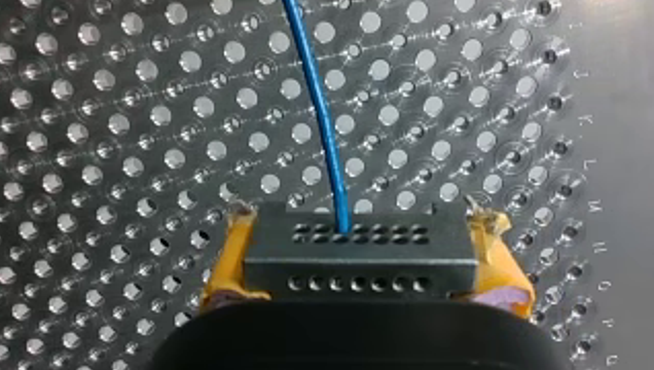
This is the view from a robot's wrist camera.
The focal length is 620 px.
### What's the depth of the point at (75, 142) in this frame?
A. 29.5 cm
B. 88.4 cm
C. 17.1 cm
D. 51.1 cm
A

### Looking at this photo, what's the depth of the point at (124, 19)?
A. 15.2 cm
B. 27.9 cm
B

### What's the depth to the point at (424, 146)?
A. 30.3 cm
B. 59.4 cm
A

